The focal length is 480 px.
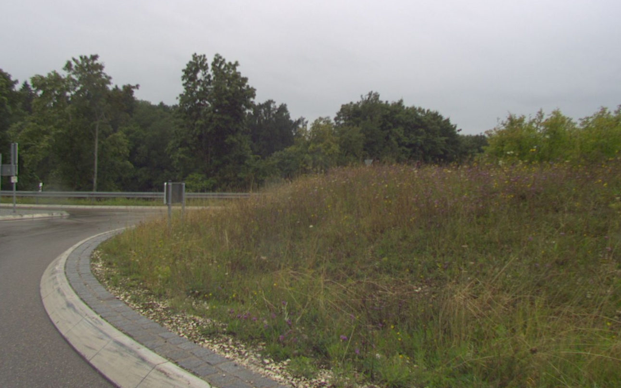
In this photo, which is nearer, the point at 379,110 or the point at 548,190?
the point at 548,190

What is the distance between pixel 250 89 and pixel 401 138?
23.0 meters

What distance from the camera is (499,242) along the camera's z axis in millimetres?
5968

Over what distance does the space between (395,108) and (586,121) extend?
4777 cm

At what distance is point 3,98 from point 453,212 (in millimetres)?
49489

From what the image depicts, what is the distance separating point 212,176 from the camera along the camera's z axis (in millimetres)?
38412

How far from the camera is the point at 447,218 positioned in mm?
6892

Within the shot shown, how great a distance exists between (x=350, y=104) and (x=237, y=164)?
83.3 feet

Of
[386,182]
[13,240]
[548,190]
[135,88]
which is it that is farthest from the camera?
[135,88]

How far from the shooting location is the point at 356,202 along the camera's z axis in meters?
8.58

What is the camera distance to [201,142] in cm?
4074

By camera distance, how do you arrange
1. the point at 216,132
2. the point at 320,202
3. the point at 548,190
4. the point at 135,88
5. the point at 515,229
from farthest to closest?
1. the point at 135,88
2. the point at 216,132
3. the point at 320,202
4. the point at 548,190
5. the point at 515,229

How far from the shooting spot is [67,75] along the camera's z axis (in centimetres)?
3888

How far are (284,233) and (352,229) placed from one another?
1.32 meters

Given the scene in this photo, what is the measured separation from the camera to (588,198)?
6520mm

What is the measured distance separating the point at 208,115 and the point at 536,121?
28.8m

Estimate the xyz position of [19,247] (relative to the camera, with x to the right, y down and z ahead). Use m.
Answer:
(-6.54, 1.19, 10.39)

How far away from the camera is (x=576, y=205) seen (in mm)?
6634

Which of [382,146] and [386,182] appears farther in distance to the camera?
[382,146]

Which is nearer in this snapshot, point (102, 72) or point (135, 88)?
point (102, 72)

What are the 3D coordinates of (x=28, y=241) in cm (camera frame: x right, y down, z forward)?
(-692, 113, 1135)

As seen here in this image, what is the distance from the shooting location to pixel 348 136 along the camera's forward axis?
49.5m

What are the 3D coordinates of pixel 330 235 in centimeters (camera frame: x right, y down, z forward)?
(30, 60, 735)
